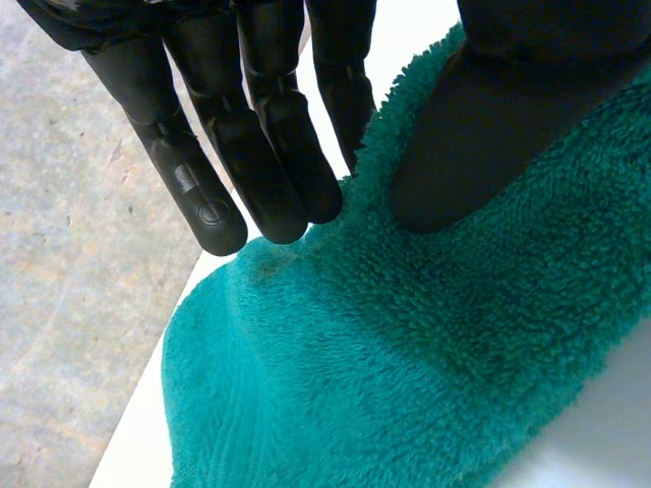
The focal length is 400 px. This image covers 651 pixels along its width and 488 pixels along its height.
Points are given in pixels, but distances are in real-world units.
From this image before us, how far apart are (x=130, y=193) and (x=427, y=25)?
379 mm

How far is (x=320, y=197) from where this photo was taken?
0.135m

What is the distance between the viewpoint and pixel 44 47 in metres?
0.428

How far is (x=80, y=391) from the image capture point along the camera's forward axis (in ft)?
1.524

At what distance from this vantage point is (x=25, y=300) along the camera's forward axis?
0.433 metres

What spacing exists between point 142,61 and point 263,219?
0.056 metres

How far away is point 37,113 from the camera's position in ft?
1.406

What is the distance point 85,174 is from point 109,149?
3.9 cm

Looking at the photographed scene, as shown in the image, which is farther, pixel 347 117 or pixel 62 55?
pixel 62 55

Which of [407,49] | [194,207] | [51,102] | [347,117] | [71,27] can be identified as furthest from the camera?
[51,102]

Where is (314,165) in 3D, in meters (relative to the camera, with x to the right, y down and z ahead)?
(-0.004, -0.028, 0.136)

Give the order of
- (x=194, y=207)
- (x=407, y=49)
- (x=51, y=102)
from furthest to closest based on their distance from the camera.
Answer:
(x=51, y=102), (x=407, y=49), (x=194, y=207)

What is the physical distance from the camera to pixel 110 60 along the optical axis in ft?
0.347

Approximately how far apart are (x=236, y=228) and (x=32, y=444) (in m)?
0.494

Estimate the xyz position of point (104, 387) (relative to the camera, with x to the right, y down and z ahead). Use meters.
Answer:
(-0.268, 0.169, 0.477)

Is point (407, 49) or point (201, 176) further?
point (407, 49)

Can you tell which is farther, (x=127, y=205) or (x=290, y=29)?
(x=127, y=205)

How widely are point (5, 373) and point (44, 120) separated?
278 mm

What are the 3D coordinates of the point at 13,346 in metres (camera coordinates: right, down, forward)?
(-0.340, 0.108, 0.430)

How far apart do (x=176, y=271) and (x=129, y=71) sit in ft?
1.421

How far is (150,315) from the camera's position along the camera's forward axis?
499 mm

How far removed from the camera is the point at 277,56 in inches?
5.07

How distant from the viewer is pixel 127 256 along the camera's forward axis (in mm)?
481
